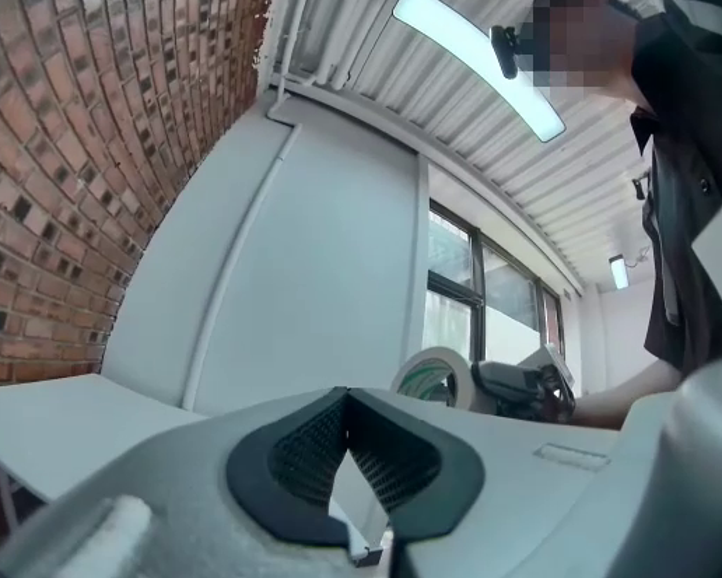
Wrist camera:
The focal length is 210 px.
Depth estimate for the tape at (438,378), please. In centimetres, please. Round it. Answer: 24 centimeters
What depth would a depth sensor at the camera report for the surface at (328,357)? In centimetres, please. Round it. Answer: 88 centimeters
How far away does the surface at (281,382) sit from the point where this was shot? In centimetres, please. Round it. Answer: 77 centimeters
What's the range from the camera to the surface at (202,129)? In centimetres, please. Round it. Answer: 68 centimeters
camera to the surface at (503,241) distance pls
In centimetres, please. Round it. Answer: 229 centimeters
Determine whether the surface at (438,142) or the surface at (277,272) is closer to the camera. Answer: The surface at (277,272)
